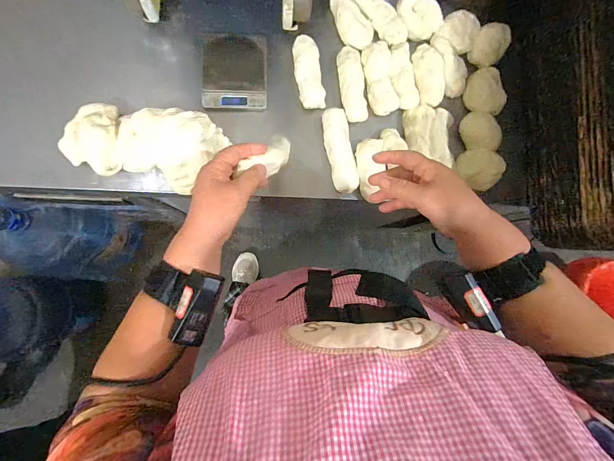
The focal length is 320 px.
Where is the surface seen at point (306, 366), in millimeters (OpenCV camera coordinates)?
(-1, 100, 233)

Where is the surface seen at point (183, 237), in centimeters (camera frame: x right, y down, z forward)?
(-13.1, 0.8, 33.2)

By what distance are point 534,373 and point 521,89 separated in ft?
1.699

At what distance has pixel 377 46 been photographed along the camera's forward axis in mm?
535

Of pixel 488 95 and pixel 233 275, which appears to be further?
pixel 233 275

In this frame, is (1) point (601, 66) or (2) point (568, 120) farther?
(2) point (568, 120)

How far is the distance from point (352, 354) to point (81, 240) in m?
1.023

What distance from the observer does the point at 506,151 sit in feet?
1.954

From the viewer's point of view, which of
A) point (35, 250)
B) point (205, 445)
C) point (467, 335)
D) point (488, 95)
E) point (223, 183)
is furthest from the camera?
point (35, 250)

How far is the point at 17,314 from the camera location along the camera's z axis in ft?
3.082

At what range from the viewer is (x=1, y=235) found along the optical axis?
87.9 cm

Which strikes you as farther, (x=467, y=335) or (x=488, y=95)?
(x=488, y=95)

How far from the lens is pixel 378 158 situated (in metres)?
0.398

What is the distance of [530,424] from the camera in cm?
19.8

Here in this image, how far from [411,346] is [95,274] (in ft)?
3.659

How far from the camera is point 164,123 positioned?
464 millimetres

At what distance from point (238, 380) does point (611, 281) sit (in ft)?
4.981

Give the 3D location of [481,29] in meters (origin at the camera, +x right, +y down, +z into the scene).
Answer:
(0.305, -0.352, 0.558)

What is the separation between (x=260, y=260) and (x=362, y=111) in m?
0.924

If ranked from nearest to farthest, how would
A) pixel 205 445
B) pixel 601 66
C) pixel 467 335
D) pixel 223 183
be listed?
1. pixel 205 445
2. pixel 467 335
3. pixel 223 183
4. pixel 601 66

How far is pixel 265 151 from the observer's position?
15.24 inches

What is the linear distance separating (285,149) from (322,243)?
0.938 m

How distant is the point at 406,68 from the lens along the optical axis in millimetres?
539
